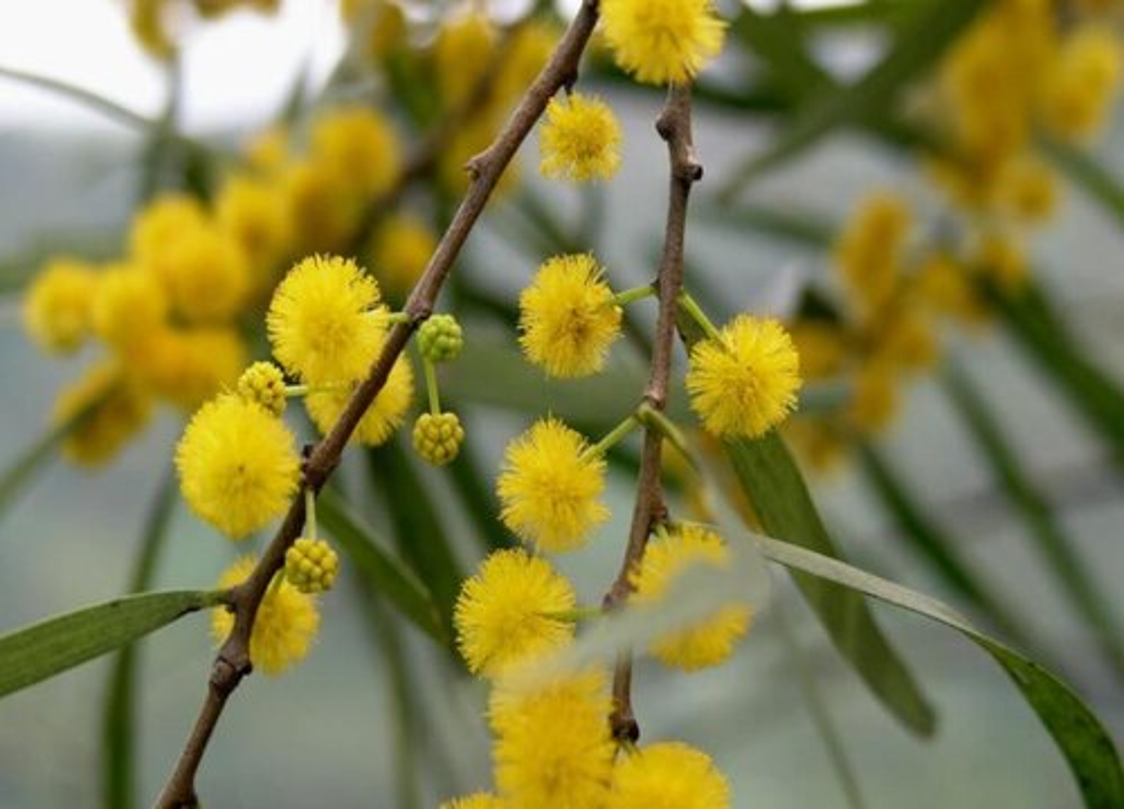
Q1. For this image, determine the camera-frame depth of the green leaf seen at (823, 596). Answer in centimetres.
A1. 28.6 cm

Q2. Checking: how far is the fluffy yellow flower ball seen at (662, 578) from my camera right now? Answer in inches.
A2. 9.4 in

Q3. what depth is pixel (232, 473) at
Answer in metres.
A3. 0.252 m

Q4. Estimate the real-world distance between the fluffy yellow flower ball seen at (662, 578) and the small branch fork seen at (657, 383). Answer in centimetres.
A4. 2.5 cm

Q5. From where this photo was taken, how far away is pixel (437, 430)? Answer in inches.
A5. 10.1 in

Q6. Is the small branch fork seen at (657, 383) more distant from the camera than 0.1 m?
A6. yes

